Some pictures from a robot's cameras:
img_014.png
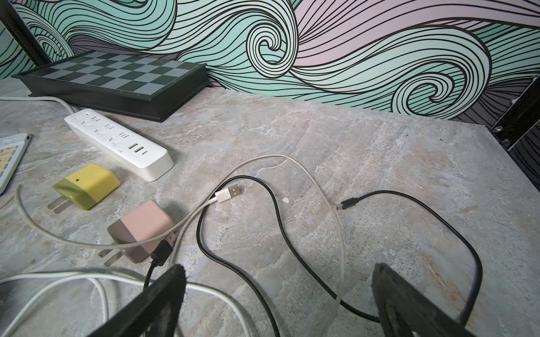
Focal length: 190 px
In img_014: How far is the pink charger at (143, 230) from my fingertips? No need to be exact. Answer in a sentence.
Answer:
The Euclidean distance from the gripper fingertips to the pink charger at (143, 230) is 157 millimeters.
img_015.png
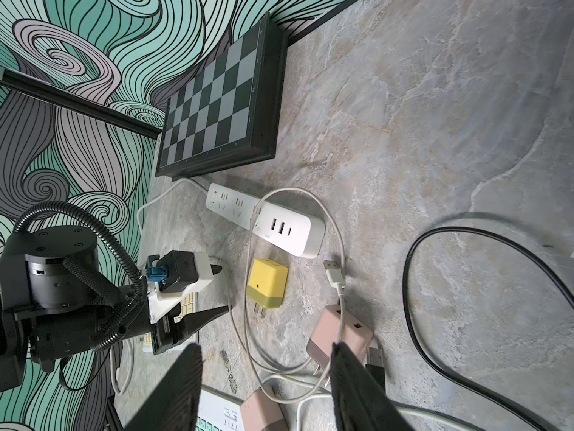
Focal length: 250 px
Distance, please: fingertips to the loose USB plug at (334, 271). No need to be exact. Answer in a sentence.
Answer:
From the end effector fingertips to the loose USB plug at (334, 271) it is 157 millimeters.
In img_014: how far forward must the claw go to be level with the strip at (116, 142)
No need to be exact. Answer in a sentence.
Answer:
Only counting the approach direction, the strip at (116, 142) is forward of the fingertip plane by 194 millimeters.
